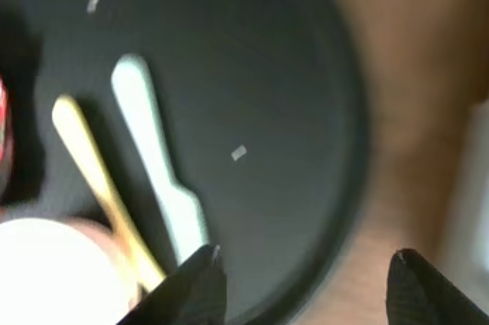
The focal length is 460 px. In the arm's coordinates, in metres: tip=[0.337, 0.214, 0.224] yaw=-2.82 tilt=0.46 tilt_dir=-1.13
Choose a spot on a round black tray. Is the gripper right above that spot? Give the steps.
Round black tray: at (217, 6)
Going straight down, the gripper lands at: (327, 162)
Error right in the image ≈ -0.078 m
Error up in the image ≈ 0.109 m
Image right, in the arm's axes = (cos(yaw), sin(yaw)) = (cos(-2.82), sin(-2.82)) = (-0.949, -0.316)
Image up, in the arm's axes = (-sin(yaw), cos(yaw)) = (0.316, -0.949)
Move = error right × image right + error up × image up = -0.078 × (-0.949, -0.316) + 0.109 × (0.316, -0.949) = (0.108, -0.079) m
Target = tip + move = (0.337, 0.214) + (0.108, -0.079) = (0.445, 0.135) m
Distance to move = √(0.108² + (-0.079)²) = 0.134 m
Lined up (within 0.02 m)? 0.134 ≥ 0.02, so no
